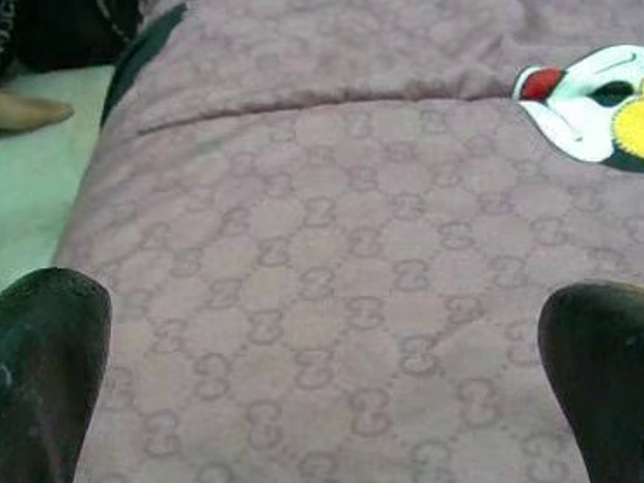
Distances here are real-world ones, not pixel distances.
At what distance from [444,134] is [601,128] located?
0.219 feet

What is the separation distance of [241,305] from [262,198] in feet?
0.180

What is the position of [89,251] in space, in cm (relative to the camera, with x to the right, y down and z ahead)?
(-9.4, 0.4, 27.8)

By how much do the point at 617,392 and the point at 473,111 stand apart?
24.6 cm

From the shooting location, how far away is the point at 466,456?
0.207 metres

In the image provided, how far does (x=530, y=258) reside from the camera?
9.89 inches

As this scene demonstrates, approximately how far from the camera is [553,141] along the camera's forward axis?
298mm

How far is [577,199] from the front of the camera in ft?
0.891

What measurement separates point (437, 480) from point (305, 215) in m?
0.112

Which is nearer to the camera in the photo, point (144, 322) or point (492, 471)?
point (492, 471)

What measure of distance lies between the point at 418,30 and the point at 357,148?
89 mm

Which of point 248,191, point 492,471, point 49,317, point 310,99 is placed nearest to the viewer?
point 49,317

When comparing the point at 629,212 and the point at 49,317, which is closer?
the point at 49,317

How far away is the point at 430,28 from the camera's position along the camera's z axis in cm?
35.2

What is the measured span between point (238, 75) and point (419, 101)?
0.291 feet

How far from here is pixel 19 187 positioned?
3.134 feet

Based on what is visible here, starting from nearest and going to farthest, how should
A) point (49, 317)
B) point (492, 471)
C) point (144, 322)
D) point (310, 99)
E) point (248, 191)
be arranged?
point (49, 317) < point (492, 471) < point (144, 322) < point (248, 191) < point (310, 99)

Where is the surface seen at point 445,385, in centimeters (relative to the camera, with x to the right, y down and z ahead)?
(3.8, 4.5, 21.9)

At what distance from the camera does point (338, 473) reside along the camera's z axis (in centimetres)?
20.8

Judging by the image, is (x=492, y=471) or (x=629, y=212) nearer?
(x=492, y=471)

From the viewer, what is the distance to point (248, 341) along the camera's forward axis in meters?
0.232

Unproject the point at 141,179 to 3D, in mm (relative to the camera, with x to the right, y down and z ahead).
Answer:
(-79, -27, 302)

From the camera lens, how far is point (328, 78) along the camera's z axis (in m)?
0.329
